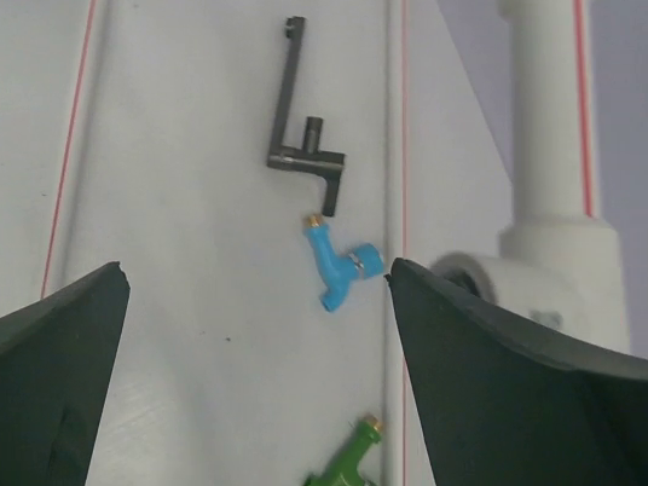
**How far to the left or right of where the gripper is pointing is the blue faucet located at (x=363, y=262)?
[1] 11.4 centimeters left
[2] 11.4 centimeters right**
2

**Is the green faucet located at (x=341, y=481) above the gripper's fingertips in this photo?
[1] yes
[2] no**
2

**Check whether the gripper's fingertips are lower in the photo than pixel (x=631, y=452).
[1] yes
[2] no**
2

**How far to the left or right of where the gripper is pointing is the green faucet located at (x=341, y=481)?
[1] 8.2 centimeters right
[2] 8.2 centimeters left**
1

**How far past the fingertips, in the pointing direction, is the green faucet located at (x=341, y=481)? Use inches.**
0.5 inches

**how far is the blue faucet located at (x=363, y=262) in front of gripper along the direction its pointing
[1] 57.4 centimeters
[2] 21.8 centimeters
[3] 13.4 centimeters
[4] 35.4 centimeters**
2

